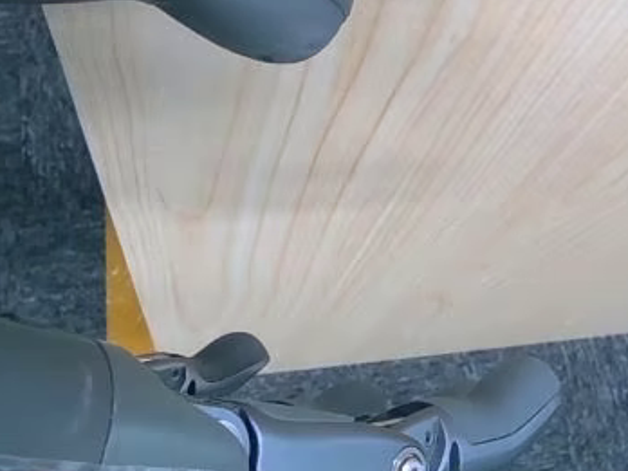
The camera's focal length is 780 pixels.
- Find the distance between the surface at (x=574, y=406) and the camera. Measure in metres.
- Roughly 0.576 m from the viewpoint.
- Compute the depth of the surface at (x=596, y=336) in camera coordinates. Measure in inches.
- 23.3 in.
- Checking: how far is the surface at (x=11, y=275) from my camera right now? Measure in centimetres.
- The camera is 54.4 cm from the surface at (x=11, y=275).
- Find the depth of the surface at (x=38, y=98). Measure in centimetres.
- The surface at (x=38, y=98) sits about 58.2 cm away.
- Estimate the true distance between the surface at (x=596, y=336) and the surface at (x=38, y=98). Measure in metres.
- Best guess: 0.458 m.
